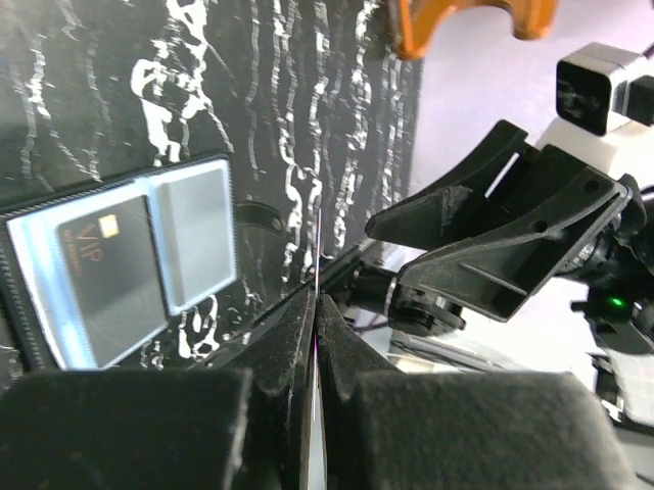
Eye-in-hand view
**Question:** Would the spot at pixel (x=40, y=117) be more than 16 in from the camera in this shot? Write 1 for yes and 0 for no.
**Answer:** 0

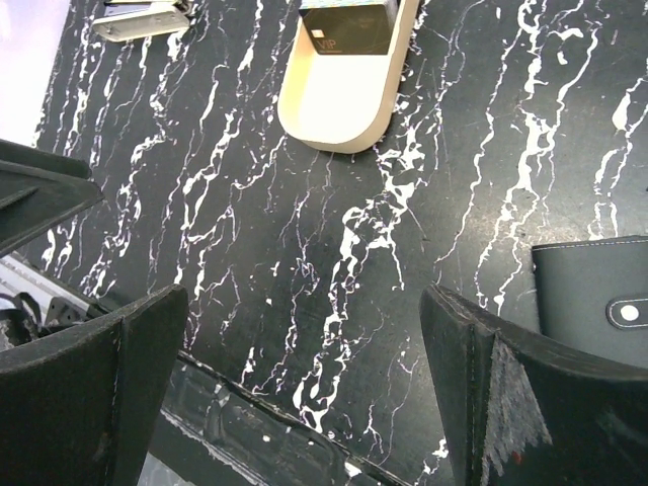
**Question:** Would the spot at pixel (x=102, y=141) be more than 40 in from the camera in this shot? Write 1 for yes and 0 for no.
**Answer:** 0

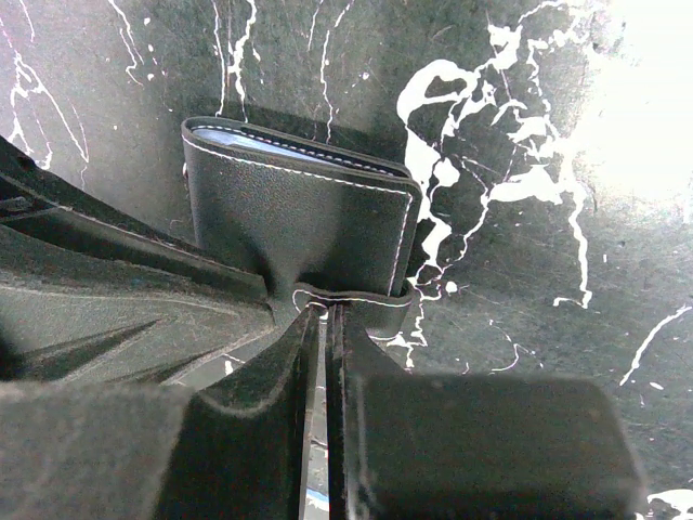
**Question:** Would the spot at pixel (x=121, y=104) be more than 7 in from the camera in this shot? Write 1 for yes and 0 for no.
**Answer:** 0

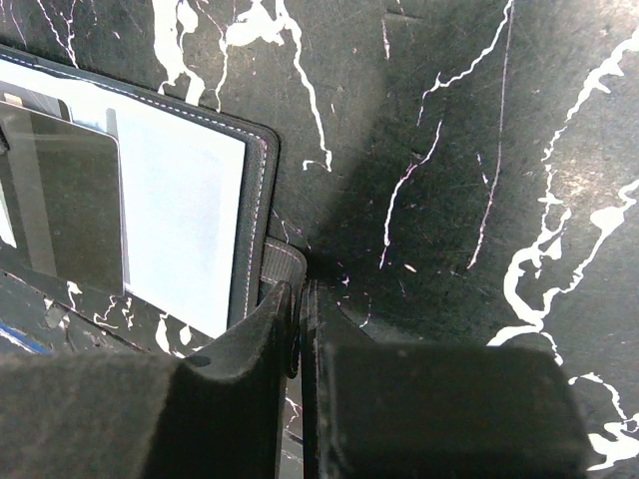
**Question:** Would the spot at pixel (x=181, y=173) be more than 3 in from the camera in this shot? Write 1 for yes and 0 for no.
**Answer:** 1

